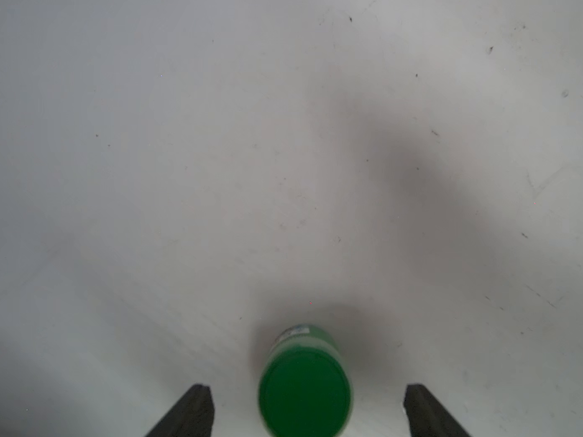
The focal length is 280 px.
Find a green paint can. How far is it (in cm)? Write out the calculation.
Pixel: (305, 384)
Opposite edges: (259, 405), (345, 372)
Apparent span = √((345 - 259)² + (405 - 372)²) = 92 px
True span ≈ 3.0 cm
Depth = focal length × true span / apparent span = 280 × 3.0 / 92 = 9.1 cm
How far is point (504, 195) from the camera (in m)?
0.14
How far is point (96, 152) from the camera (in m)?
0.13
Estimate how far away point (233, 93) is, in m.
0.14
